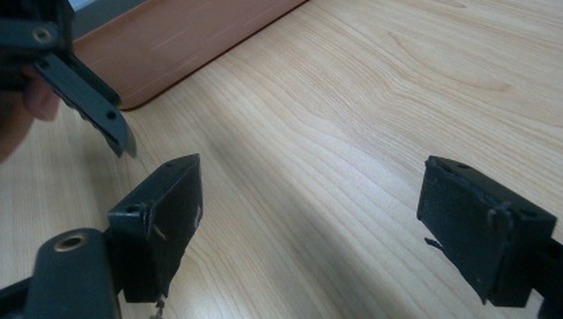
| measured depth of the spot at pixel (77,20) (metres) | 0.193 |
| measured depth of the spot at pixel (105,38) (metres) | 0.209 |
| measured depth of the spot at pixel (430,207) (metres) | 0.088 |
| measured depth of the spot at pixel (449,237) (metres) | 0.080 |
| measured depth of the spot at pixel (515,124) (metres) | 0.167 |
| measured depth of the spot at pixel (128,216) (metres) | 0.061 |
